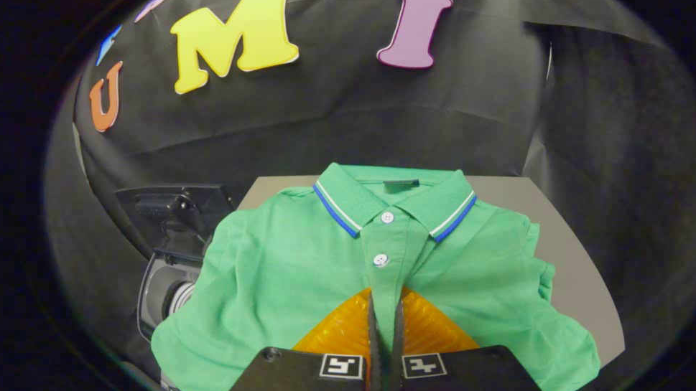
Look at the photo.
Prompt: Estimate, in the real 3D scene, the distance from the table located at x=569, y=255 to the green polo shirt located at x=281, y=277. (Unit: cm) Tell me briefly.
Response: Approximately 23.3 cm.

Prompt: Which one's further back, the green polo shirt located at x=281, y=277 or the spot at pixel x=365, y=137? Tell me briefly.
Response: Looks like the spot at pixel x=365, y=137.

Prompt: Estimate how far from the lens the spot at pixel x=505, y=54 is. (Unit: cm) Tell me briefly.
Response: About 35.3 cm from the camera.

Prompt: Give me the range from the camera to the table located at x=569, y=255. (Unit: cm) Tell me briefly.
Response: 12.0 cm.

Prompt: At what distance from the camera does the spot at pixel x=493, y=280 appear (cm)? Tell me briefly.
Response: About 11.8 cm from the camera.

